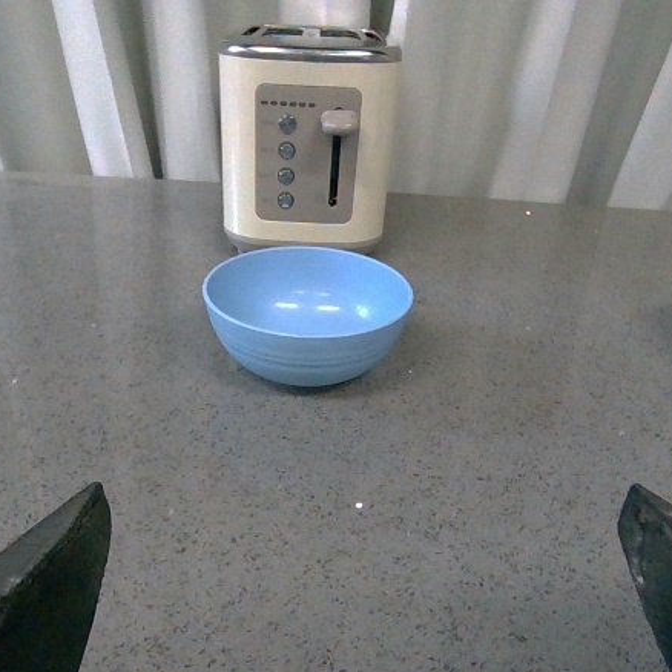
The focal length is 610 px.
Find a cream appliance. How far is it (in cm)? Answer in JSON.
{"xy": [307, 91], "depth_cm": 49.0}
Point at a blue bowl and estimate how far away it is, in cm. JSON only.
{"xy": [307, 315], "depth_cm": 46.4}
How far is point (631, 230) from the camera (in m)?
0.712
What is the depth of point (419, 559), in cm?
28.1
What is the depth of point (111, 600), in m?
0.256
